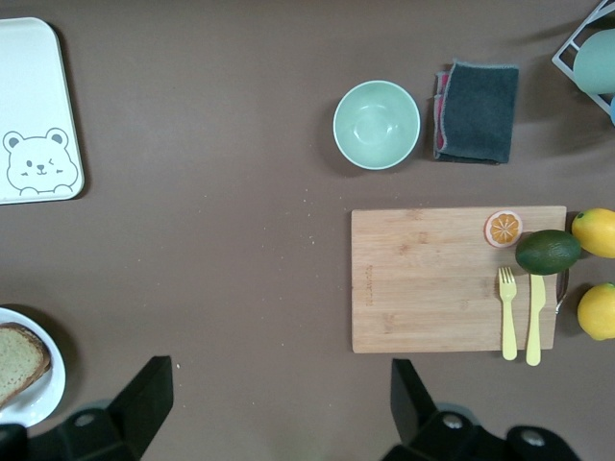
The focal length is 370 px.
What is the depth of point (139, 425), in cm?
12.1
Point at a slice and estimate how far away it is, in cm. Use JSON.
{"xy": [503, 226], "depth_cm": 56.4}
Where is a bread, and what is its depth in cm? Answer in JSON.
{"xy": [24, 354], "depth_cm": 60.3}
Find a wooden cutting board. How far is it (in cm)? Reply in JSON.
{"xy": [426, 297], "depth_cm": 59.2}
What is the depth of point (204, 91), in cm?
55.9
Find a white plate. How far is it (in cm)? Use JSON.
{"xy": [35, 403], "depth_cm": 64.5}
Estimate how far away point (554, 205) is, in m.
0.574
